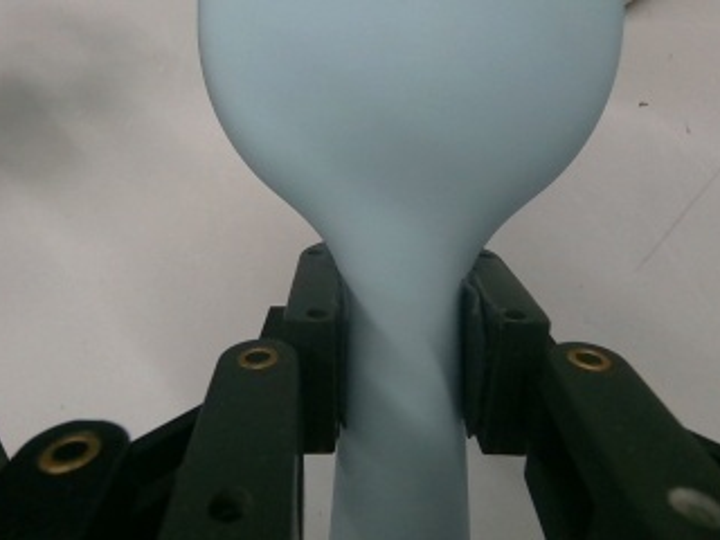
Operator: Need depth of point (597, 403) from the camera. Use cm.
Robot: 6.2 cm.
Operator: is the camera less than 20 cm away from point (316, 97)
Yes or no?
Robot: Yes.
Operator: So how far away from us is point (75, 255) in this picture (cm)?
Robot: 23.1 cm.
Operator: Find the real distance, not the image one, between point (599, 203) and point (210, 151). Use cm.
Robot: 18.3 cm.
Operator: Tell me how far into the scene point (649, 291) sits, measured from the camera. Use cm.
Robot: 17.1 cm.
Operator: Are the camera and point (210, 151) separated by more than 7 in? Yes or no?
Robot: Yes.
